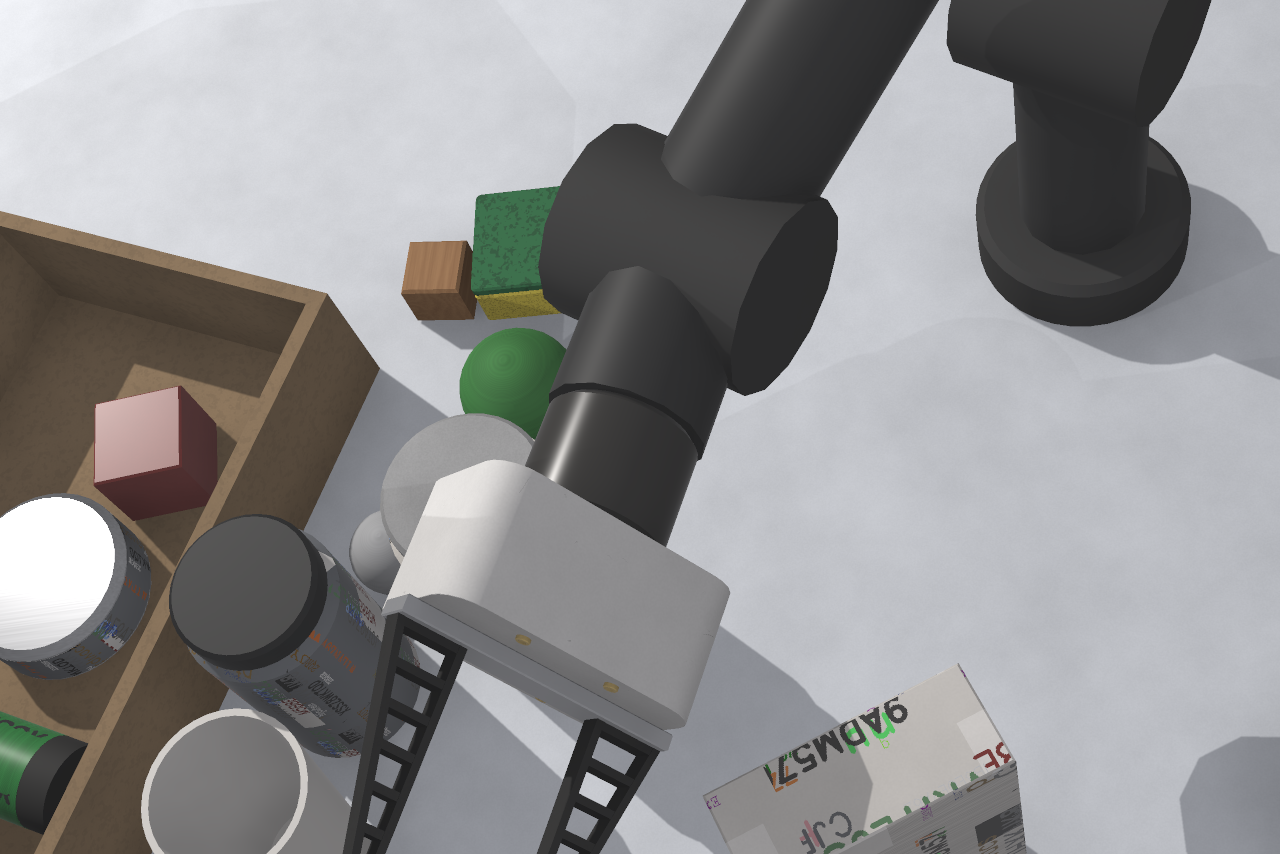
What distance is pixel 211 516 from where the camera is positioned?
2.740 feet

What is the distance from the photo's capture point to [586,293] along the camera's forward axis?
2.145ft

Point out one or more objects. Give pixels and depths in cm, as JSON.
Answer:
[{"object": "jar", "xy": [286, 630], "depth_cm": 73.8}, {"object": "ball", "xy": [512, 376], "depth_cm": 85.8}]

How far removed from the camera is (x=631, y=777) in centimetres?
61.2

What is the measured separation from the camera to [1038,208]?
83.1cm

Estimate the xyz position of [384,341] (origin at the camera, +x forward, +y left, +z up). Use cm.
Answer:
(94.7, 12.8, 4.3)

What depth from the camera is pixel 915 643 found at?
82.0 cm

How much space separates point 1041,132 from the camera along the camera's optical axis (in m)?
0.776

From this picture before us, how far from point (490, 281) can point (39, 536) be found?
24.6cm

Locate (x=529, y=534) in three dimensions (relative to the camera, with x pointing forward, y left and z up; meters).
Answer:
(0.577, 0.034, -0.033)

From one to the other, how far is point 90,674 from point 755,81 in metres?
0.465

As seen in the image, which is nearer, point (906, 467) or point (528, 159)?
point (906, 467)

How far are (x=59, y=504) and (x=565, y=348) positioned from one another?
253 mm

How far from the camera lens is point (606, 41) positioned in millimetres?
1002

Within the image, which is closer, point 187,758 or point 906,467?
point 187,758

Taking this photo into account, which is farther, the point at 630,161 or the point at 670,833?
the point at 670,833

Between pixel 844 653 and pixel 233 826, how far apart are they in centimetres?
27.4

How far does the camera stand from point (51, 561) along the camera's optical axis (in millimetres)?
886
